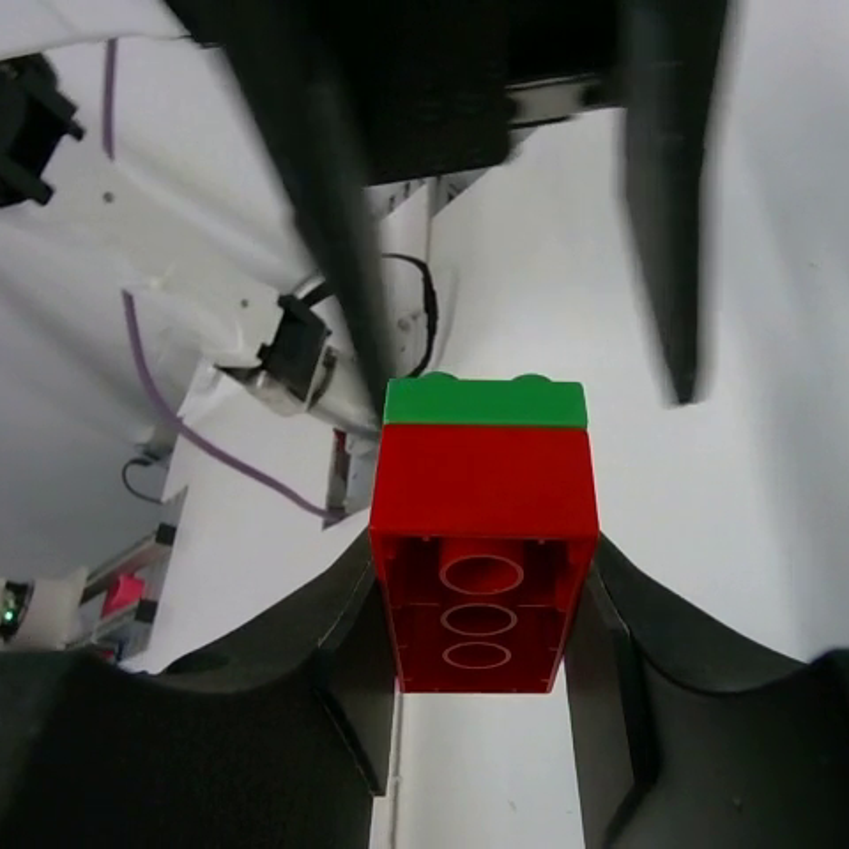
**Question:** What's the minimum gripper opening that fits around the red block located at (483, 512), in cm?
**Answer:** 3.1 centimetres

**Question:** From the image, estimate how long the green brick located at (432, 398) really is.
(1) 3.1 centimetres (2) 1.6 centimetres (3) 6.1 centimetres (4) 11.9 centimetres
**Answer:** 1

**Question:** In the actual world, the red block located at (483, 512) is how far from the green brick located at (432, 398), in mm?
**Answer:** 22 millimetres

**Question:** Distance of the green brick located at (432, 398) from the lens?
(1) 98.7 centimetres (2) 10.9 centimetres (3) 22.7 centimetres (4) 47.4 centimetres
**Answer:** 2

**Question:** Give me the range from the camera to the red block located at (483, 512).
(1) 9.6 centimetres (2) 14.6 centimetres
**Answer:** 1

